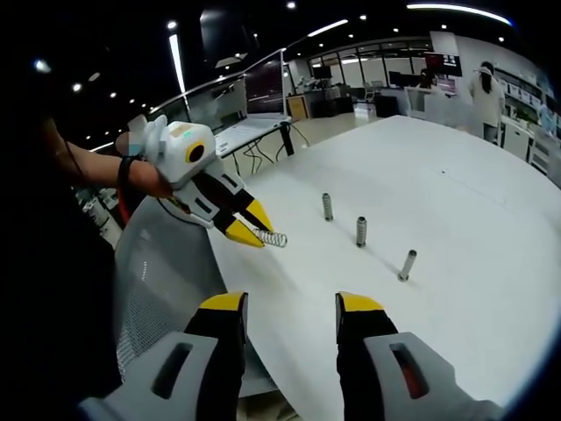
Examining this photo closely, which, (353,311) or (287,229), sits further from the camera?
(287,229)

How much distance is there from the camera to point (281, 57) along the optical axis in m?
0.415

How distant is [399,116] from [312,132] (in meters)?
2.765

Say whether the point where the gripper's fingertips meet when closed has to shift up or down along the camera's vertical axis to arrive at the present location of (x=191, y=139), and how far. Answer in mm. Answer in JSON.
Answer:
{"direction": "up", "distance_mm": 140}

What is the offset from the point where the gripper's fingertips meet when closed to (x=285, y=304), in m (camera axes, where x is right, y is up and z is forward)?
(-0.008, -0.070, 0.120)

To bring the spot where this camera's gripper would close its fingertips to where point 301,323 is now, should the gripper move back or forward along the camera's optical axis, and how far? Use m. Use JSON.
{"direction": "forward", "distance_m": 0.092}

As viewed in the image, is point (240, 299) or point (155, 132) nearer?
point (240, 299)

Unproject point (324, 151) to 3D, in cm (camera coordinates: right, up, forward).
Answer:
(13.4, 22.8, 64.0)

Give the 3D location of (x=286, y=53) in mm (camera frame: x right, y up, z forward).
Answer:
(-59, 5078, 4270)

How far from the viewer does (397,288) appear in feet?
0.697

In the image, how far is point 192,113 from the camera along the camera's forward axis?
4635 mm

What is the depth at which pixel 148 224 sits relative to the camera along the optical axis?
0.303m

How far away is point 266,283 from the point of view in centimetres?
28.3

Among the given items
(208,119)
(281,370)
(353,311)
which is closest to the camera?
(353,311)

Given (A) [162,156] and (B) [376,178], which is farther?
(B) [376,178]

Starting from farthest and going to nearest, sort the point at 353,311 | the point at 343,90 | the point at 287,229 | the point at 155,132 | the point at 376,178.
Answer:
1. the point at 343,90
2. the point at 376,178
3. the point at 287,229
4. the point at 155,132
5. the point at 353,311

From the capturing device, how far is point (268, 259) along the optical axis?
0.323m

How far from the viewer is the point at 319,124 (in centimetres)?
392.8

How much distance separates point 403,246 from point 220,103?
20.336 feet

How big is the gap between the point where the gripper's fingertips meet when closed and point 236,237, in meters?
0.114

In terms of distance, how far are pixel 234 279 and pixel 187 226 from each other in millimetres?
209

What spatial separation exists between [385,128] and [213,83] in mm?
5915

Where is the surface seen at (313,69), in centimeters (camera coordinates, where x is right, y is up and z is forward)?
(68.4, 389.3, 387.6)

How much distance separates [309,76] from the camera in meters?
4.671

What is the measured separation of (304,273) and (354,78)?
6052 mm

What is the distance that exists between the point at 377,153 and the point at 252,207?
0.499 m

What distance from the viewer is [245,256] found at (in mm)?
340
